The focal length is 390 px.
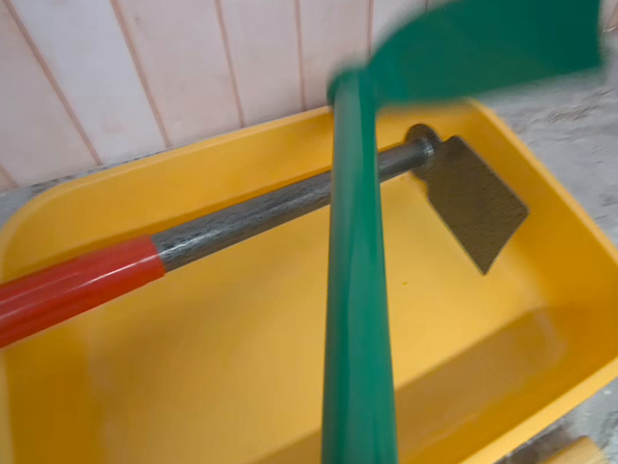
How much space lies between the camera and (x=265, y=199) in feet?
0.855

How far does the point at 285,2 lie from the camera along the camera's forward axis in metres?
0.372

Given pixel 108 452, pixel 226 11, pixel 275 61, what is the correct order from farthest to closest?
pixel 275 61, pixel 226 11, pixel 108 452

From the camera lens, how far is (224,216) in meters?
0.247

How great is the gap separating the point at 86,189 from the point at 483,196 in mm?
269

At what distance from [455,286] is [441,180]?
0.084 metres

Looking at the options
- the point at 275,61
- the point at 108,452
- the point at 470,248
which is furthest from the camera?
the point at 275,61

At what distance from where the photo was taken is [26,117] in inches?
14.26

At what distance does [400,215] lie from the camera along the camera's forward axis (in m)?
0.334

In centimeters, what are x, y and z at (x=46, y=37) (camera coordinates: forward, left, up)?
(33.3, 18.8, 12.9)

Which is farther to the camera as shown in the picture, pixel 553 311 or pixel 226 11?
pixel 226 11

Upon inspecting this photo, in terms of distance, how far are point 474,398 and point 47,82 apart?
1.291 ft

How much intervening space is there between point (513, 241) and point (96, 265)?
27.8 centimetres

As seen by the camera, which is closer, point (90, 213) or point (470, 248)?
point (90, 213)

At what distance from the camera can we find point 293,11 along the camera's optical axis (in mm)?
379

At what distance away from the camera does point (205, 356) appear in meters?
0.271

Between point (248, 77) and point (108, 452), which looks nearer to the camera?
point (108, 452)

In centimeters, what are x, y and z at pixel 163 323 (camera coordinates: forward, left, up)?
(28.7, 10.0, -6.2)

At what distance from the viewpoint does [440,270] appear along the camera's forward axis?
30.2cm

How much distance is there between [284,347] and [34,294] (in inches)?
5.53

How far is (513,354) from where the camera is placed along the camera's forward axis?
0.260m

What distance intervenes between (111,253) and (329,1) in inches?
11.43

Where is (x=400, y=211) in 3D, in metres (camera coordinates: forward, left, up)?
(0.336, -0.080, 0.015)
